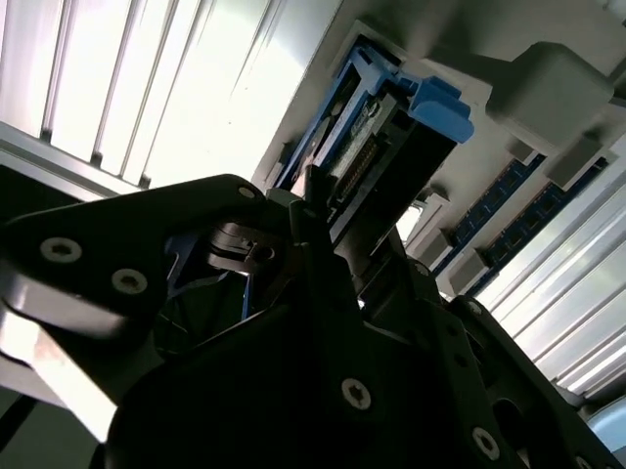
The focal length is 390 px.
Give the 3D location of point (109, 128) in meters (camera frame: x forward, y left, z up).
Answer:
(0.291, 0.154, 0.079)

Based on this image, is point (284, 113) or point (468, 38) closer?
point (468, 38)

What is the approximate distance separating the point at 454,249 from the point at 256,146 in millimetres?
169

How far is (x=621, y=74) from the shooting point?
243mm

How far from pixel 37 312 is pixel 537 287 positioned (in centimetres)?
37.0

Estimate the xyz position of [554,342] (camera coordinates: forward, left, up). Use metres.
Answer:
(0.367, -0.232, -0.105)

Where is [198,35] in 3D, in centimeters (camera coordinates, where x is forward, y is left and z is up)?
(25.6, 7.6, 13.2)

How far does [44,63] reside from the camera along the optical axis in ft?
0.882

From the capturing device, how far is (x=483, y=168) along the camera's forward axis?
0.932 feet

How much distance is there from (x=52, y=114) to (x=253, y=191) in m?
0.260

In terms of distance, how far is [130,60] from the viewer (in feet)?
0.871

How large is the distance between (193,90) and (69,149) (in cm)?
11.4

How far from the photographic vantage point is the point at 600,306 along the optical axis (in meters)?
0.343

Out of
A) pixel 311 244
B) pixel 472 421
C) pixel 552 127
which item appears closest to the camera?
pixel 472 421

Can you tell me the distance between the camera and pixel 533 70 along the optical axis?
12.7cm

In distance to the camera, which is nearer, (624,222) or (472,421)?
(472,421)

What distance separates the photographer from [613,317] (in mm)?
348

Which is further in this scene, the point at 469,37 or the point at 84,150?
the point at 84,150

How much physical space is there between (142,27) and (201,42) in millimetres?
40

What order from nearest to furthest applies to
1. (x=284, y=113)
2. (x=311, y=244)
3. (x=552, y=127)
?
(x=311, y=244) < (x=552, y=127) < (x=284, y=113)

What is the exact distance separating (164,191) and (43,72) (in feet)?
0.847

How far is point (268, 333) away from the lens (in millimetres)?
79

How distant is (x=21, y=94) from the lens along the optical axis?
280mm
